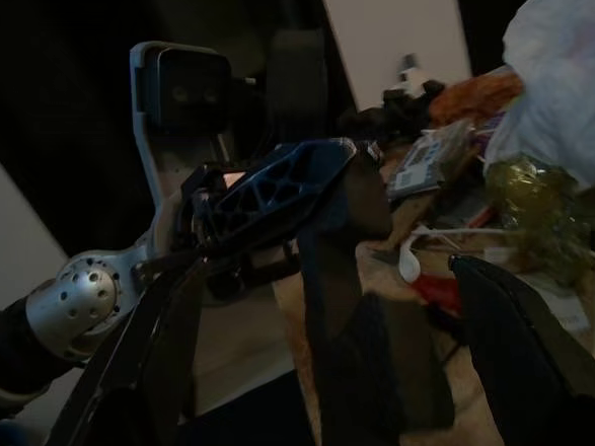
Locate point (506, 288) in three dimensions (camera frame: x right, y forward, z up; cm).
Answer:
(4.3, 8.5, -1.3)

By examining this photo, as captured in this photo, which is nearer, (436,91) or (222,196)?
(222,196)

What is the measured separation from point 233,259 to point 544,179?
22.2cm

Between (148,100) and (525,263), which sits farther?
(525,263)

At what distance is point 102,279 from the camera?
247 mm

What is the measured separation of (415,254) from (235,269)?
0.734 ft

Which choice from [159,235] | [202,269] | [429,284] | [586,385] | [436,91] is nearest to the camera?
[586,385]

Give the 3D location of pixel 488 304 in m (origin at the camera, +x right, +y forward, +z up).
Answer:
(0.042, 0.091, -0.018)

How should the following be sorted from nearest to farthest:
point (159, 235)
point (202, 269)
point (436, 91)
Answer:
point (202, 269)
point (159, 235)
point (436, 91)

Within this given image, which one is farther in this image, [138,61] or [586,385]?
[138,61]

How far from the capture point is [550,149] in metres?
0.270

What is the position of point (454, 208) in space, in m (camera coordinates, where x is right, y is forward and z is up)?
(0.150, 0.394, 0.014)

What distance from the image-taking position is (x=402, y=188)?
0.430 meters

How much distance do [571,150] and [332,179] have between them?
21.1 centimetres

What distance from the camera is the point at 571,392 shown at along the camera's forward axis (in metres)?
0.064

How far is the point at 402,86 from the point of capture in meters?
1.022

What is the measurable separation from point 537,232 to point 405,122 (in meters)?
0.457

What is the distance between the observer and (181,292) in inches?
3.48

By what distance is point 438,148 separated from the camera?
0.434 m

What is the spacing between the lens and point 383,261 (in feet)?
1.271

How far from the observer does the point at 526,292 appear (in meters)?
0.083

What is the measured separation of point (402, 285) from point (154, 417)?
301 mm

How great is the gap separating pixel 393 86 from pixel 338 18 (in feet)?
0.698
